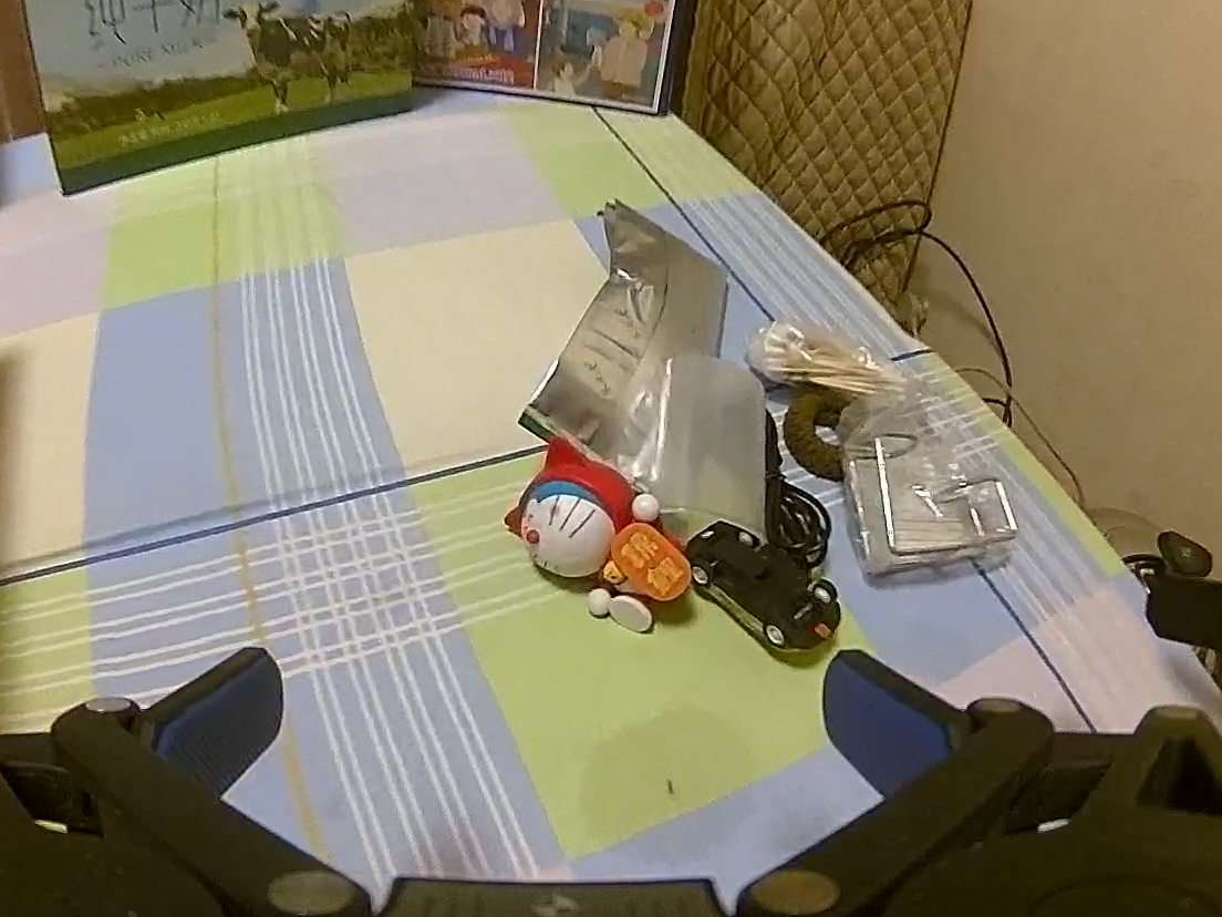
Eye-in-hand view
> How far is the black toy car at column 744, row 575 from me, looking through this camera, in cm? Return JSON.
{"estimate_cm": 30.7}
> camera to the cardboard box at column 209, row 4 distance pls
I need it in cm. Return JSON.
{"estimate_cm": 44.9}
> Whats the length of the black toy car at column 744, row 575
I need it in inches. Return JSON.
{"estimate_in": 2.6}
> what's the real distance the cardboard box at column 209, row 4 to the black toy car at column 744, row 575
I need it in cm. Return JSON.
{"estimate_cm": 47.4}
